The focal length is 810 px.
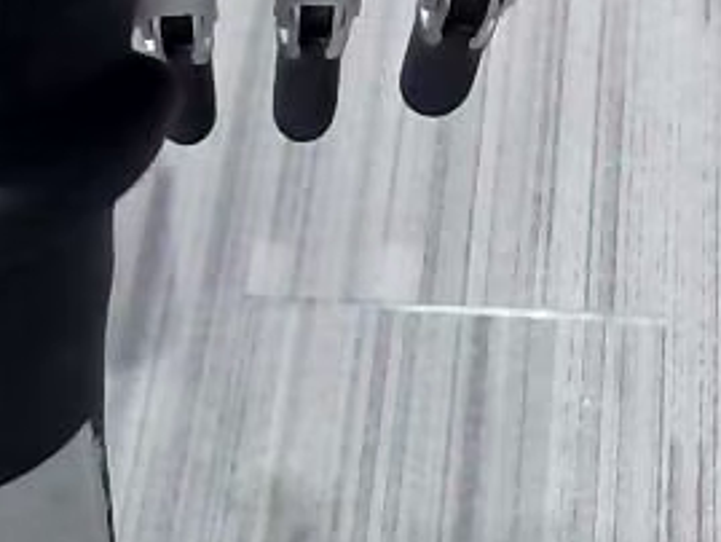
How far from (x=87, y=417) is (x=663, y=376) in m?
0.562

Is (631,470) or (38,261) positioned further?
(631,470)

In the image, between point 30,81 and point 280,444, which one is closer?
point 30,81

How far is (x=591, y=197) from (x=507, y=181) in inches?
2.29

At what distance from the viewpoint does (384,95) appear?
2.275 ft

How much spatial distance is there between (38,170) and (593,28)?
2.200ft

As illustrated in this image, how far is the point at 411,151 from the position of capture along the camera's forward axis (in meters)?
0.669

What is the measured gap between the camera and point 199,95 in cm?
15.4

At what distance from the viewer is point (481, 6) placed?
152 mm

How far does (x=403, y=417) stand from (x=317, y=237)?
160 millimetres

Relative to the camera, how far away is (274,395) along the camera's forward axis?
2.068 feet

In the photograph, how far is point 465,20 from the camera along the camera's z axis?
0.156 metres

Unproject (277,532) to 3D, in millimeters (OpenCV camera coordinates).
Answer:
(-61, 191, 595)

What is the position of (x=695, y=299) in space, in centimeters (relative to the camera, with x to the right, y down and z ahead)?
(21.5, 1.8, 58.8)

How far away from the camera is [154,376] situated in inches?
26.08

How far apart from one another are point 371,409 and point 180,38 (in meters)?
0.491

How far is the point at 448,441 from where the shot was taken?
1.936ft

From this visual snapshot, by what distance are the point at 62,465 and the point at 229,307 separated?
0.615 m

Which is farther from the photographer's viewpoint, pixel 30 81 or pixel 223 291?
pixel 223 291

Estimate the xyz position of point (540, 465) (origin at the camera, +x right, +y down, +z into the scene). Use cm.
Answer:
(11.5, 12.9, 57.3)

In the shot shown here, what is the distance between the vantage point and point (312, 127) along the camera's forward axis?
0.601ft
